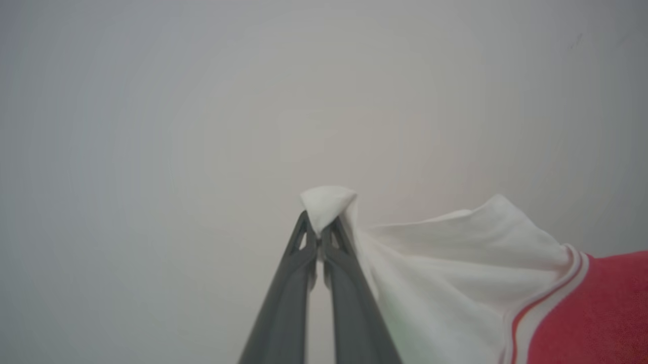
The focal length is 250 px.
distance from the plain pale wall at (202,127) to the point at (153,217) (mm): 131
distance from the point at (187,21) to the point at (198,205) (mm): 239
distance from the point at (431,114) to the point at (465,170) (mm): 98
distance from the point at (480,160) to the point at (244,132) (mm): 336
the plain pale wall at (202,127) camera distance (mm): 312
the point at (153,217) distance from viewpoint (mm): 312
